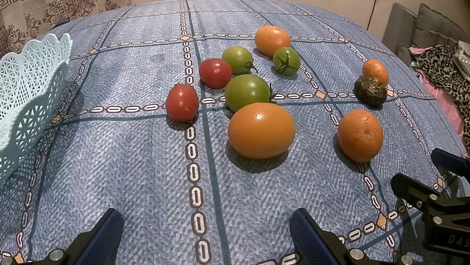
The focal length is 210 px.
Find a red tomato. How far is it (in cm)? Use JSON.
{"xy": [182, 101], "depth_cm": 13.9}
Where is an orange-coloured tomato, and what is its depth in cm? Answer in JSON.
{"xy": [260, 128], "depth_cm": 11.2}
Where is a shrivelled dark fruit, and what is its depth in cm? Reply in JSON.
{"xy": [368, 89], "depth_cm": 15.8}
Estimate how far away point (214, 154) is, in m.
0.137
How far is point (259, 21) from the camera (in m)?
0.281
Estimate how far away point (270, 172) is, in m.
0.129
